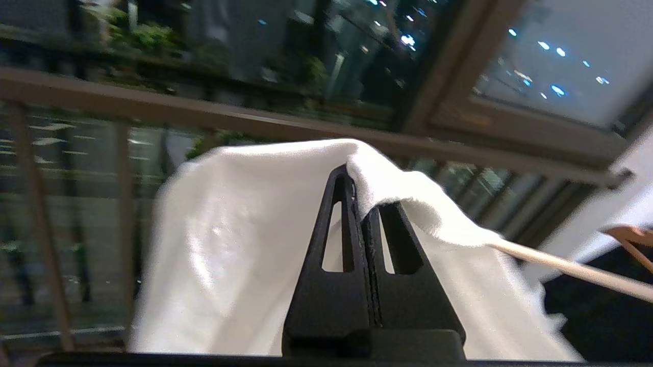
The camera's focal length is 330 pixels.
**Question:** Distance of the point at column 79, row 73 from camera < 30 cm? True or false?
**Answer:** false

